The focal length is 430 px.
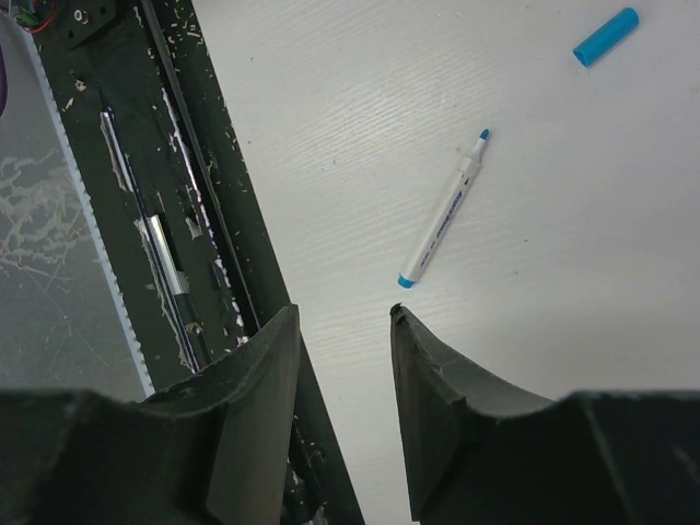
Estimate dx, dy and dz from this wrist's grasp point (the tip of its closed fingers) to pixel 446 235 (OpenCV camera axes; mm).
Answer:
(65, -35, 129)

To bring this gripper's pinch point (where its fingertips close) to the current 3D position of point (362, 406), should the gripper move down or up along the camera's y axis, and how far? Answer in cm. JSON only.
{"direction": "down", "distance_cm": 8.9}

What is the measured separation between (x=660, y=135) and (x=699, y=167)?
2.6cm

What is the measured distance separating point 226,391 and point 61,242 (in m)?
0.409

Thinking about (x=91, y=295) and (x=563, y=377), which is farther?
(x=91, y=295)

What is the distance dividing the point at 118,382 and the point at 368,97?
1.108 ft

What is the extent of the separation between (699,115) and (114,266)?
0.431 meters

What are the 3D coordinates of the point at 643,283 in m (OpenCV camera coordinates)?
(0.169, 0.011, 0.243)

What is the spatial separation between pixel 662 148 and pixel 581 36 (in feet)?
0.251

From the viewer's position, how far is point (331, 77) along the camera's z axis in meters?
0.291

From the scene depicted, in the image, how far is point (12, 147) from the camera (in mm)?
406

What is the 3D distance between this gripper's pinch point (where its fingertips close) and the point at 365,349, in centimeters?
16.6

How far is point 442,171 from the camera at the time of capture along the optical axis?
274 mm

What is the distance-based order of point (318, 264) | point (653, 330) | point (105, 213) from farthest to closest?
point (105, 213), point (318, 264), point (653, 330)

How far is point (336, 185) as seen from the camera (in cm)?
30.0

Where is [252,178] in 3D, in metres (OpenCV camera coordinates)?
(-0.074, -0.065, 0.324)

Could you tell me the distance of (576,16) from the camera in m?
0.237

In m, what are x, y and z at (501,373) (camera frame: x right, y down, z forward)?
(0.099, 0.072, 0.278)

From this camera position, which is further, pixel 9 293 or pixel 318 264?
pixel 9 293

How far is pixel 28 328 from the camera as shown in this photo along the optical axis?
430 millimetres

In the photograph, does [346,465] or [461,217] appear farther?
[346,465]

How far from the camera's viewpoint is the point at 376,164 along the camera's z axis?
288mm

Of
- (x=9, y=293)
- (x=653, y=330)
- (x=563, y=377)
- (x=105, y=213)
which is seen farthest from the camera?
(x=9, y=293)

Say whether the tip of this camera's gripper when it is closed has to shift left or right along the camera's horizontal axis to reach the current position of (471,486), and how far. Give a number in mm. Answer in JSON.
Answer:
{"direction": "right", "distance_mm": 19}

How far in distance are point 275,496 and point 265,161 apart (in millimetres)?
261

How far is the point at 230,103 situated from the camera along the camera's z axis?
1.057 ft

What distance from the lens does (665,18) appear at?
224 mm
